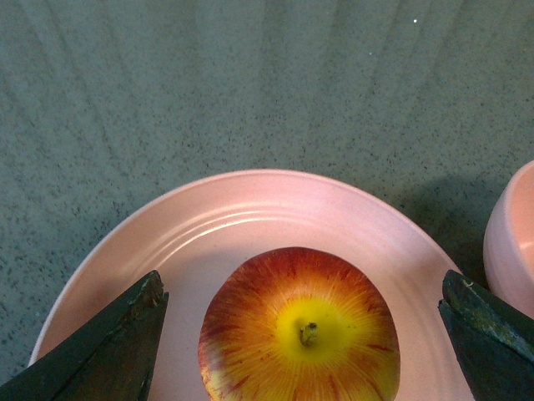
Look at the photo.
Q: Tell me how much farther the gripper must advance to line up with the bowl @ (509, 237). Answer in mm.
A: 41 mm ahead.
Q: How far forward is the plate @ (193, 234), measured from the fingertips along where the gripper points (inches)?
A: 3 in or so.
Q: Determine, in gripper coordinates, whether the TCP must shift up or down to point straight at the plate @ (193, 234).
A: Move down.
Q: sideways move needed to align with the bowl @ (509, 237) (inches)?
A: From here, 4 in to the right.
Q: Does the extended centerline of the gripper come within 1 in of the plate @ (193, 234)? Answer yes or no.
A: no
